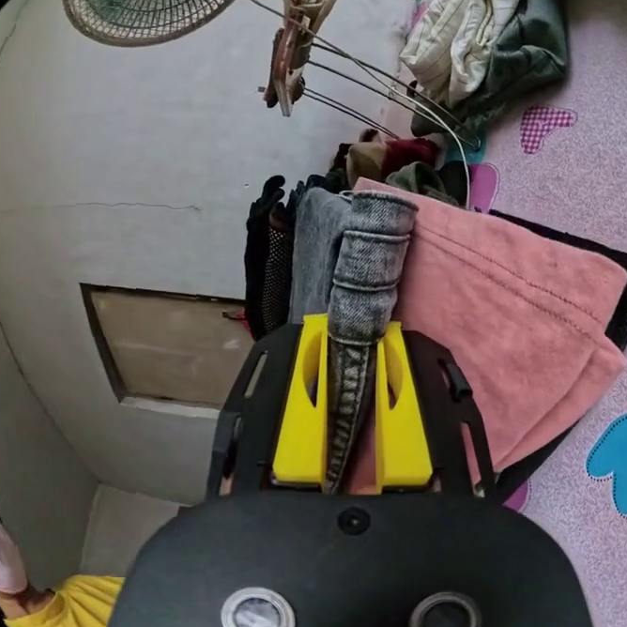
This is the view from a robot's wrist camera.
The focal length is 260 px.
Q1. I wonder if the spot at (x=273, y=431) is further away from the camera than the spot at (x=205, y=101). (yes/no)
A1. no

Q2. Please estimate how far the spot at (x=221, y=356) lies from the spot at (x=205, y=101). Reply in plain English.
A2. Measured point to point, the spot at (x=221, y=356) and the spot at (x=205, y=101) are 127.9 cm apart.

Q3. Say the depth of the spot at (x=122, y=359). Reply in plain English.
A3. The spot at (x=122, y=359) lies at roughly 155.7 cm from the camera.

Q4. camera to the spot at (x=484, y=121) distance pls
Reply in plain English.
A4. Along the camera's viewing axis, the spot at (x=484, y=121) is 37.4 cm out.

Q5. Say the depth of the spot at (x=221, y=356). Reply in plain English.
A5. Looking through the camera, the spot at (x=221, y=356) is about 149.7 cm away.

